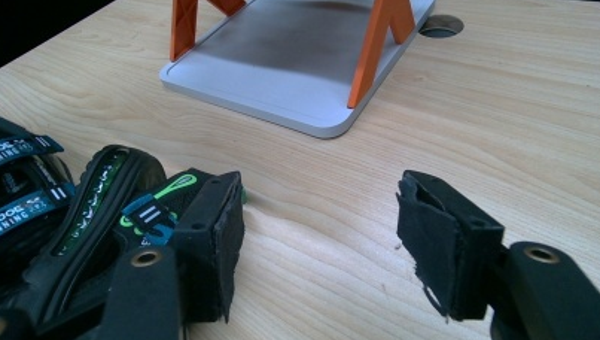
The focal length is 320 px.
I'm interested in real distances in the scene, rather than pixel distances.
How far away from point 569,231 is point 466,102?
12.8 centimetres

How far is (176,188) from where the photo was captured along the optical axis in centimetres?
18.9

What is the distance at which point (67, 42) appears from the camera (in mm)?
492

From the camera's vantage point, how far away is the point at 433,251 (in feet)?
0.271

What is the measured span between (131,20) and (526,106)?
542 mm

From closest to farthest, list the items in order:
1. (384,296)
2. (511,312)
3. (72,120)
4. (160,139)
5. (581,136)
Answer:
(511,312), (384,296), (581,136), (160,139), (72,120)

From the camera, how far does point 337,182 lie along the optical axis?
249 millimetres

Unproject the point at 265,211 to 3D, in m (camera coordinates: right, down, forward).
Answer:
(-0.026, 0.031, 0.243)

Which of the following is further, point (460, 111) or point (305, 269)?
point (460, 111)

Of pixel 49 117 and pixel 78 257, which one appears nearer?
pixel 78 257

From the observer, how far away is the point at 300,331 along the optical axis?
0.187 meters

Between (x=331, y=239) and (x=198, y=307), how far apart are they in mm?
156

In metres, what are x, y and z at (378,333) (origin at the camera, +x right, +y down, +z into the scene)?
(0.044, 0.092, 0.181)

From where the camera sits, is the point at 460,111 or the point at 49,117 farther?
the point at 49,117

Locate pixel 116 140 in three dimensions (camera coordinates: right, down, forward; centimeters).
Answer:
(-18.7, -3.0, 32.5)

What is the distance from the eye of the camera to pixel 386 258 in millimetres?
207

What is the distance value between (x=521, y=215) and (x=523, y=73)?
5.97 inches

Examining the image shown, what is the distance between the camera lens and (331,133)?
274mm

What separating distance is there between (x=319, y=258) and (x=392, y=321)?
5.7 centimetres

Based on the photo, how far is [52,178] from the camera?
229 mm

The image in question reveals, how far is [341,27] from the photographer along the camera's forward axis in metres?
0.370

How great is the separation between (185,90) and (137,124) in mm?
62

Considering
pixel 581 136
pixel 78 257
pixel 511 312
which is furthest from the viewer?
pixel 581 136
